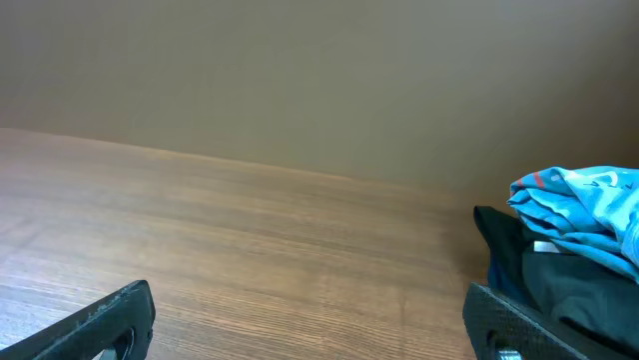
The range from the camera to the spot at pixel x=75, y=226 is 410 mm.
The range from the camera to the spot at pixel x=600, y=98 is 491 mm.
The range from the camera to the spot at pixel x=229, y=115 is 605 mm.
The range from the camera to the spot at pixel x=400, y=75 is 524 mm.
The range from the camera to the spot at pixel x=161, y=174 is 560 mm.
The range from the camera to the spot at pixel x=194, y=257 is 379 mm.
